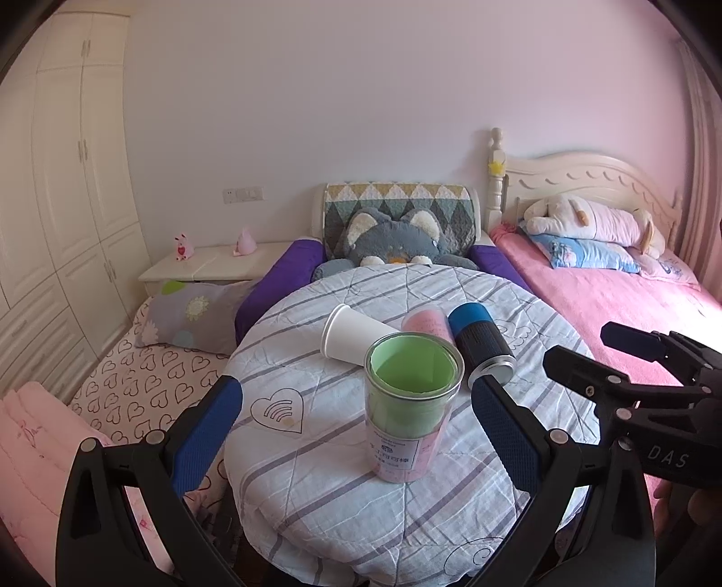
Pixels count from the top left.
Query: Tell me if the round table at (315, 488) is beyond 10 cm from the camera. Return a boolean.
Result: True
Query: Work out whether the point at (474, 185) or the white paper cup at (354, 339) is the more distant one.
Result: point at (474, 185)
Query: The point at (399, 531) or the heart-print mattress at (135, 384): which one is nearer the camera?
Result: point at (399, 531)
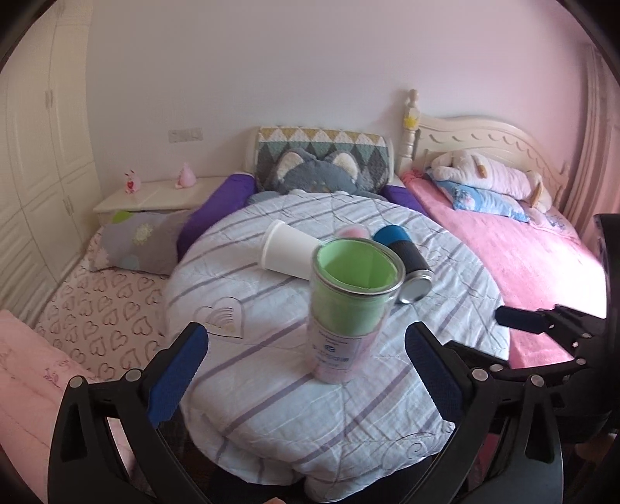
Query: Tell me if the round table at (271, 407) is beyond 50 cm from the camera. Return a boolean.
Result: False
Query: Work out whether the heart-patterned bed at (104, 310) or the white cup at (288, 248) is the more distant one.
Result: heart-patterned bed
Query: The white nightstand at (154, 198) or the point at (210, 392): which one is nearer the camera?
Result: point at (210, 392)
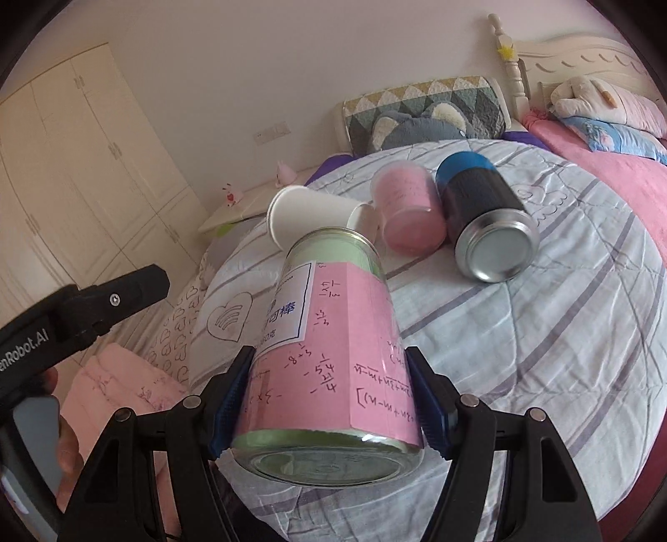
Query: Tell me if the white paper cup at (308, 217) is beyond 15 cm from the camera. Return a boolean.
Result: True
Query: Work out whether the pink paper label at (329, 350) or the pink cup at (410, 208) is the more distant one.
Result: pink cup
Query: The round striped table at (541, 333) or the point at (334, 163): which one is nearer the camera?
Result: round striped table at (541, 333)
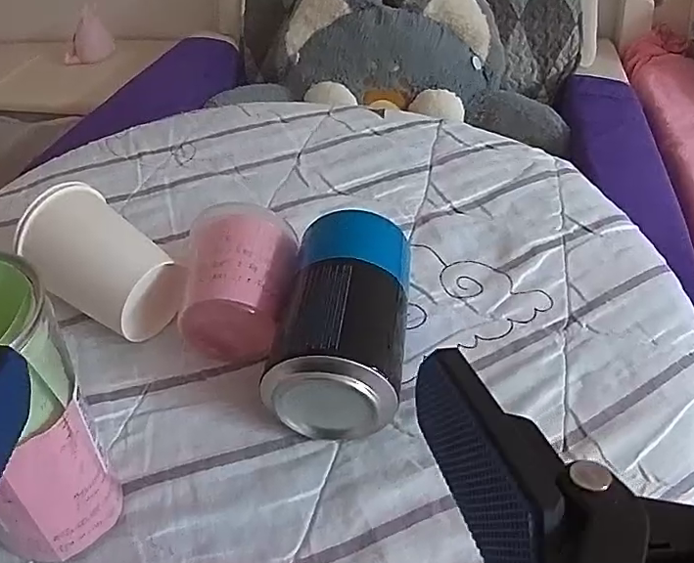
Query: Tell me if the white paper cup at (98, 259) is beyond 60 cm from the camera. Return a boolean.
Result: False
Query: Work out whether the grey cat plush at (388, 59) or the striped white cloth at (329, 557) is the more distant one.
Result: grey cat plush
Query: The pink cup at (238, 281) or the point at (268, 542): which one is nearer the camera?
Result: point at (268, 542)
